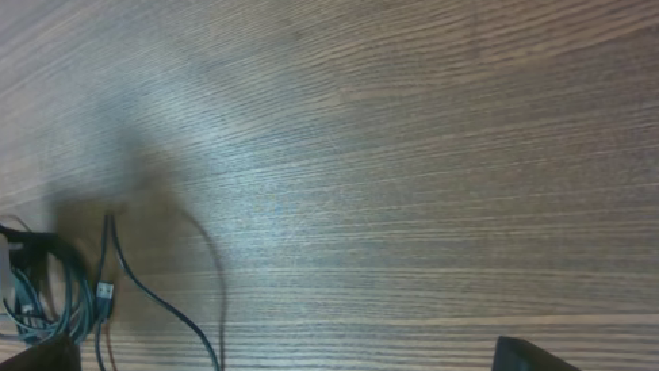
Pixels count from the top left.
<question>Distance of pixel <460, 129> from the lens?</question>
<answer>23 cm</answer>
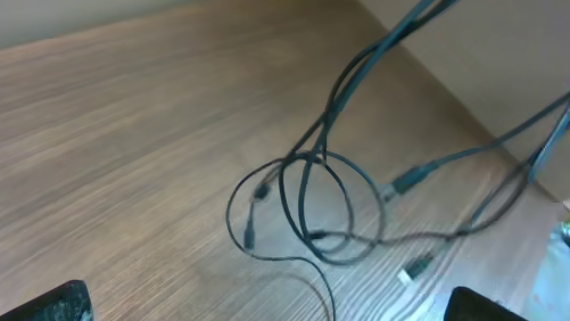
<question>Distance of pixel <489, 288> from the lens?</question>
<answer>62 cm</answer>
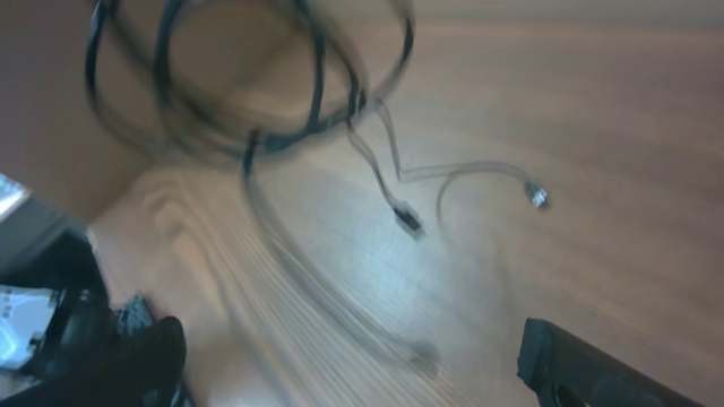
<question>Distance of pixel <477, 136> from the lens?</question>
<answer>50 cm</answer>
